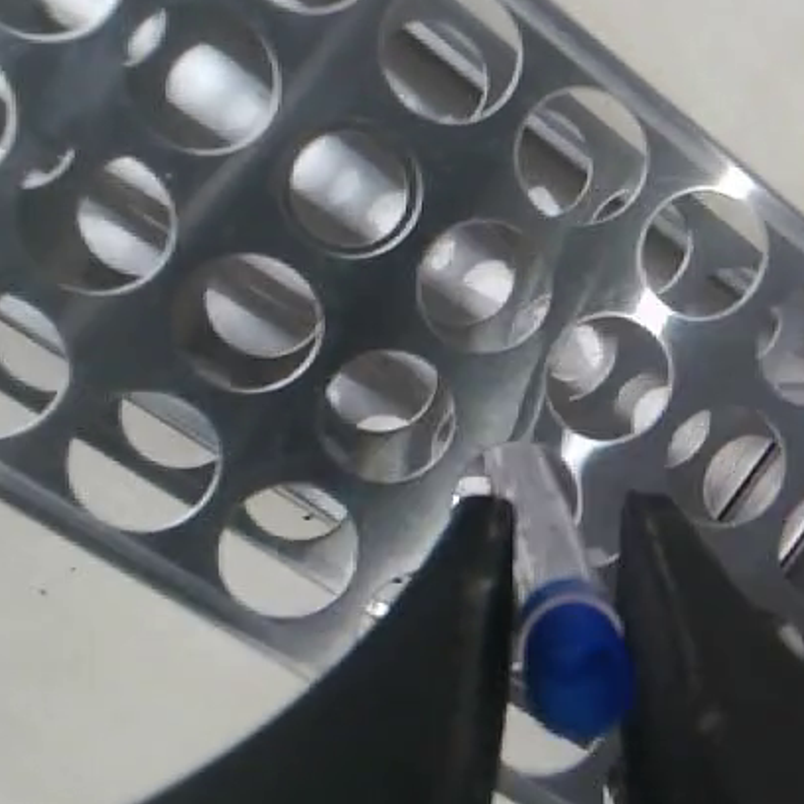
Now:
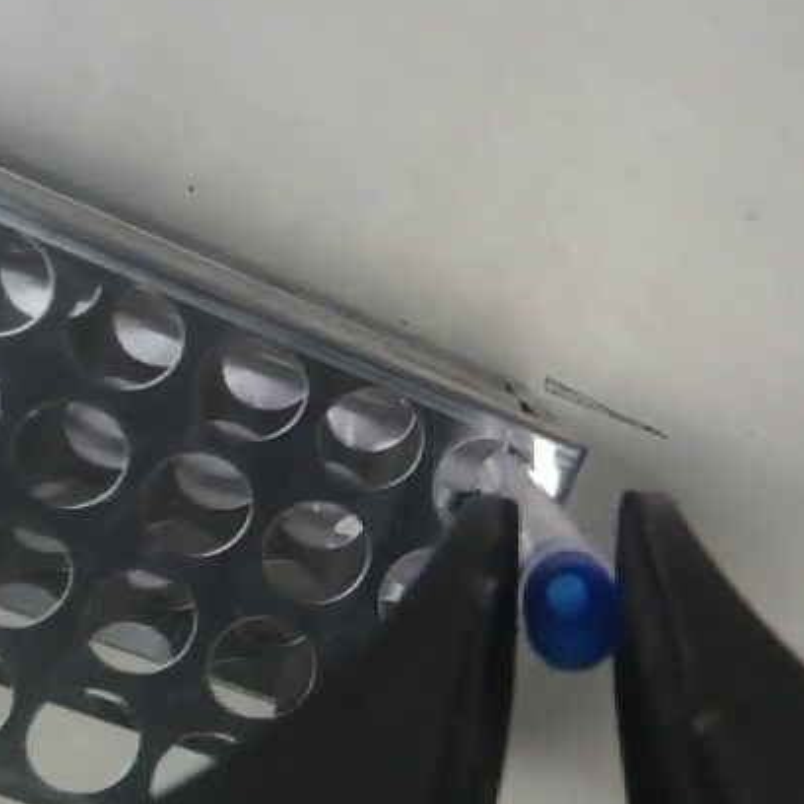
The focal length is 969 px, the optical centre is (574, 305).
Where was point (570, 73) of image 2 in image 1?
out of view
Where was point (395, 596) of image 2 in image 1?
[798, 531]
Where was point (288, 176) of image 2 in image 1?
[623, 32]
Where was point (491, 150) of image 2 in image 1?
out of view
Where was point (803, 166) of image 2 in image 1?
out of view
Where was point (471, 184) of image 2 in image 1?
out of view
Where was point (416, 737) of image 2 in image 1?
on the gripper
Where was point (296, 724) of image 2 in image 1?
on the gripper
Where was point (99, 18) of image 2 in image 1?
out of view
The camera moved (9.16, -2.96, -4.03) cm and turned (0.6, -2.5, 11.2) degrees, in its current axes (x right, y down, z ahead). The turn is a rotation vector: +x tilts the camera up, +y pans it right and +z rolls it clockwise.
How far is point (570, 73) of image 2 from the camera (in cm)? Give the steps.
Match in image 1: out of view, so can't triangulate
Estimated depth ≈ 29.3 cm
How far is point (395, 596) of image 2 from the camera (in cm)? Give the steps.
Match in image 1: (798, 531)
Lens distortion: small
With the camera's turn undone = (798, 531) rotated by (-0.6, 2.5, -11.2) degrees = (885, 492)
Disparity in x = 885 − 395 = 490 px
Pixels from centre = 885 − 574 = 311 px
Depth = (focal length × move right − pixels from centre × move ahead) / disparity = (969 × 9.16 − 311 × (-4.03)) / 490 = (8876.04 − (-1253.33)) / 490 = 10129.37 / 490 = 20.7 cm
